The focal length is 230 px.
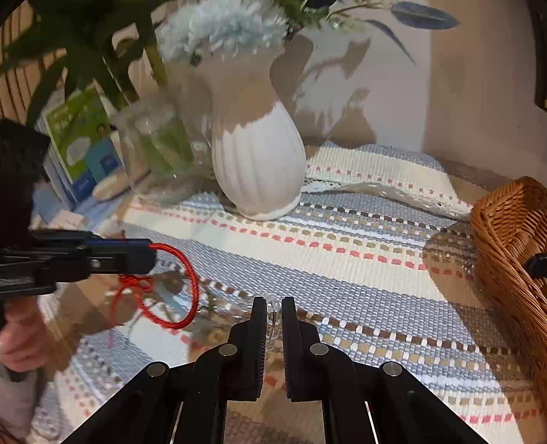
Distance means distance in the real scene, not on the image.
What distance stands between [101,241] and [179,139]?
211 mm

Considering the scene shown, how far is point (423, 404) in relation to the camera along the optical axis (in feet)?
0.141

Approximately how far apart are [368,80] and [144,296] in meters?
0.345

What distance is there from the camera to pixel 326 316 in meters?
0.159

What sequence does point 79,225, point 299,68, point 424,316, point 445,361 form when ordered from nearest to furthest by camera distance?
point 445,361, point 424,316, point 299,68, point 79,225

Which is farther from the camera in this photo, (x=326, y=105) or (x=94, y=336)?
(x=326, y=105)

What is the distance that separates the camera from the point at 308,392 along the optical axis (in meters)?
0.061

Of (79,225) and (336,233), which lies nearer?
(336,233)

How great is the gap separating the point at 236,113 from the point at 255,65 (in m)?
0.045

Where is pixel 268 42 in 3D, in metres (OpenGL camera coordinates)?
(-0.004, 0.118, -0.120)

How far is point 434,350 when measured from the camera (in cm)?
11.8

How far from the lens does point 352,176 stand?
267mm

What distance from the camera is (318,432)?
0.318ft

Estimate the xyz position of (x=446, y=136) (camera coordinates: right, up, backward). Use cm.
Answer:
(21.3, 11.3, -22.0)

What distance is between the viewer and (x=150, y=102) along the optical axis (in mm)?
231

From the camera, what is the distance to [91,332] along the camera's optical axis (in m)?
0.170

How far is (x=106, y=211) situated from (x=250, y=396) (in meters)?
0.436

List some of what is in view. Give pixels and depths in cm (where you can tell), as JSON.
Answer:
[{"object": "mat", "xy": [356, 249], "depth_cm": 20.2}, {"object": "glass jar", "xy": [159, 147]}, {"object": "boxed product", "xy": [79, 143]}, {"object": "clear bead bracelet", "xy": [274, 316]}, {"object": "wicker basket", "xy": [508, 257]}, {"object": "white ribbed vase", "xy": [260, 166], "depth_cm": 19.9}]
